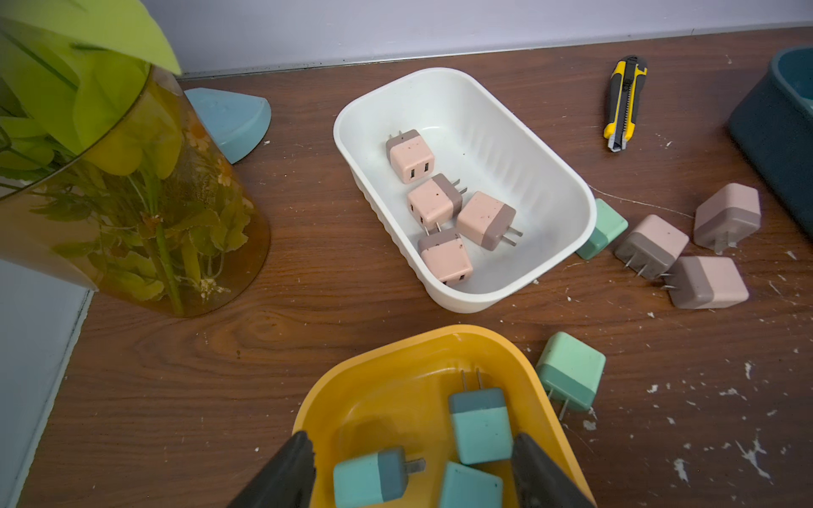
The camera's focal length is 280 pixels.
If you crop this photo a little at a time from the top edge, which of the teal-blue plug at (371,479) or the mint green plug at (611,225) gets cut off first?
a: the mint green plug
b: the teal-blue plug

a

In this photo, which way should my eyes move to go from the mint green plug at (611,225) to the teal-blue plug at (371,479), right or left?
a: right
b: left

b

